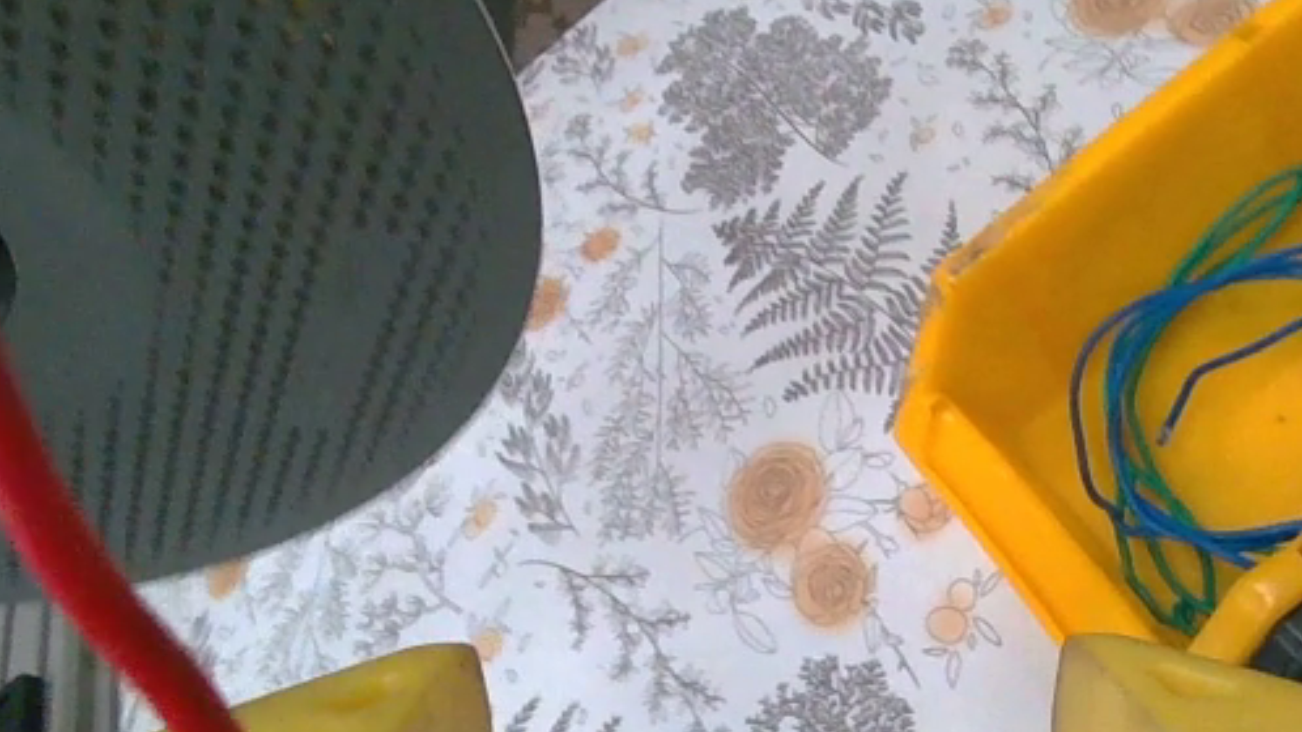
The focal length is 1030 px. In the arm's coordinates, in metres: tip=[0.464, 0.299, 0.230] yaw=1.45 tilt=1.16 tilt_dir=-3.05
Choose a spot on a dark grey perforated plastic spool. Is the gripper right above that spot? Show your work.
Dark grey perforated plastic spool: at (220, 124)
Spot straight below the gripper: below the image
Offset right in the image ~ -0.054 m
Offset up in the image ~ 0.066 m
Image right, in the arm's axes = (cos(yaw), sin(yaw)) = (cos(1.45), sin(1.45)) = (0.121, 0.993)
Image up, in the arm's axes = (-sin(yaw), cos(yaw)) = (-0.993, 0.121)
Move = offset right * image right + offset up * image up = -0.054 * (0.121, 0.993) + 0.066 * (-0.993, 0.121) = (-0.072, -0.046) m
Target = tip + move = (0.464, 0.299) + (-0.072, -0.046) = (0.392, 0.253) m
Distance to move = sqrt((-0.072)**2 + (-0.046)**2) = 0.085 m
Lined up (within 0.02 m)? 0.085 >= 0.02, so no
